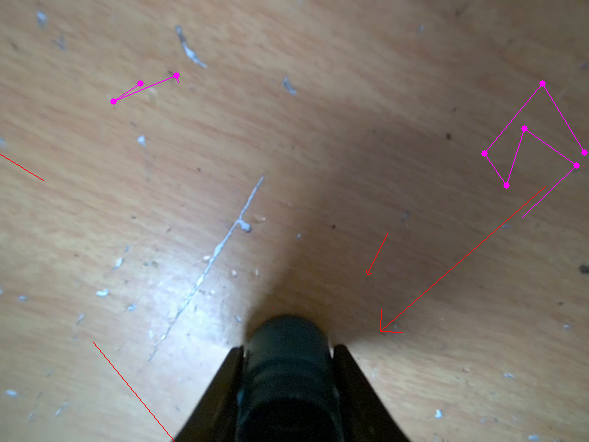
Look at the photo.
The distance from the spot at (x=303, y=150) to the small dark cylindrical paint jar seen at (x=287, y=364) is 0.063m.
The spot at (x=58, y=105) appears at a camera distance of 0.076m.
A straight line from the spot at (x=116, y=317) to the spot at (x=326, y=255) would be 0.085m long.
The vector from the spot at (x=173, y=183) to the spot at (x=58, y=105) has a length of 0.042m.
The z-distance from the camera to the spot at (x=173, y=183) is 0.083m.
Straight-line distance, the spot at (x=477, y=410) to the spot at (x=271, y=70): 0.153m.
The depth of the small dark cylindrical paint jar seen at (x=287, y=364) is 0.074m.
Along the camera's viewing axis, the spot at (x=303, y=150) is 0.083m out.
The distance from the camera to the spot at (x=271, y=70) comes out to 0.077m.
